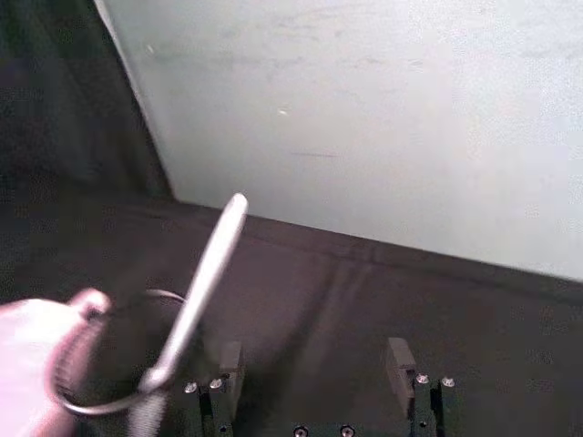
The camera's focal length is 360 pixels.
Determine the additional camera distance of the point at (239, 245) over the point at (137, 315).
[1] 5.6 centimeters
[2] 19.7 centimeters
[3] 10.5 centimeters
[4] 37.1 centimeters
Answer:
[2]
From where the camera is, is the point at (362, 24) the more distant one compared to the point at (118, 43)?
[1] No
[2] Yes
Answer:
[1]
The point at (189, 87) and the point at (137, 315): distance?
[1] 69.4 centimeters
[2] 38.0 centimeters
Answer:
[1]
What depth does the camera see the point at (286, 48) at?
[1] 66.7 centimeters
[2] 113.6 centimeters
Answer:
[1]
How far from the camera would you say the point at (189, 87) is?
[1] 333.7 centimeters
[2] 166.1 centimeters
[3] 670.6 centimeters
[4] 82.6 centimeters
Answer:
[4]
